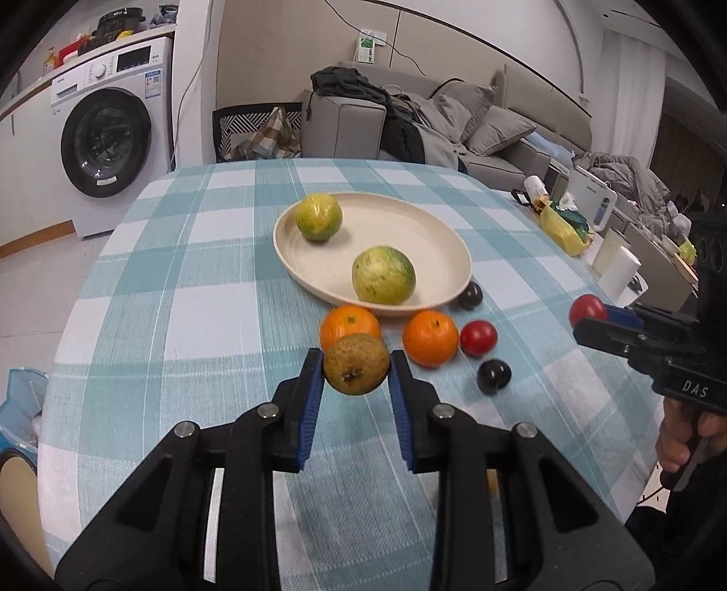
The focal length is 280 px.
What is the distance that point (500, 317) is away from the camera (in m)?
0.249

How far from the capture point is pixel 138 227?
0.272 metres

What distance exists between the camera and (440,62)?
4.513 ft

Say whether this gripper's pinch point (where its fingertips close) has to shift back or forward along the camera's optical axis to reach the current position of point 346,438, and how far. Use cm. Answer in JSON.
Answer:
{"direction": "forward", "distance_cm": 1.9}

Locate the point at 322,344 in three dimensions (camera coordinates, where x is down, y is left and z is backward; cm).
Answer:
(3.8, 2.2, -17.6)

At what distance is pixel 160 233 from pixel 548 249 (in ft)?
1.871

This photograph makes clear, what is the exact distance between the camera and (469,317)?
243 millimetres

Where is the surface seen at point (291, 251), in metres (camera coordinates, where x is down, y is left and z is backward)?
(-0.033, 0.062, -0.265)

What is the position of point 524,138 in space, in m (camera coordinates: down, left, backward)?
(-0.960, -1.104, -1.399)

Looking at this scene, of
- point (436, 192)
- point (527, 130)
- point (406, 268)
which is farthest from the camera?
point (527, 130)

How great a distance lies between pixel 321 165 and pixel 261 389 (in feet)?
1.404

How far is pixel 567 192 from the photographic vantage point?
64.5 cm

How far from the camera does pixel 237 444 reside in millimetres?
63

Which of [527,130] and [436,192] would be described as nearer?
[436,192]

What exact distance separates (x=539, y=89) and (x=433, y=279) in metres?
2.597

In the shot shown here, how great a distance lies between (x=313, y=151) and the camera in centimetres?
119.5

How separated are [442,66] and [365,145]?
46.74 inches

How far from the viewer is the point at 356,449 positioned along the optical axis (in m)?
0.145

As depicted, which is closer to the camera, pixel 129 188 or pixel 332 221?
pixel 332 221

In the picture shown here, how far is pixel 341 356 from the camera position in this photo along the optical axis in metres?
0.111

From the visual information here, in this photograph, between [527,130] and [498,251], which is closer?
[498,251]

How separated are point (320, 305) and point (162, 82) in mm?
1126

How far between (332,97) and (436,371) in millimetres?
1053

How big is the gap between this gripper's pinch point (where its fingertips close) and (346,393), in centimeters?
2.2

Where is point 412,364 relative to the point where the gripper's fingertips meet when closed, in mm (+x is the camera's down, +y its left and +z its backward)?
(23, -42, -66)

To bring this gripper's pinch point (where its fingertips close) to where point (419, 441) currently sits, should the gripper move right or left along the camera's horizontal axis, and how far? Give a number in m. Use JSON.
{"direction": "right", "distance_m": 0.019}

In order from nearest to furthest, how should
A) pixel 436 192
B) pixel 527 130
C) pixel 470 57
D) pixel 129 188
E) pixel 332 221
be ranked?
pixel 332 221, pixel 436 192, pixel 129 188, pixel 527 130, pixel 470 57
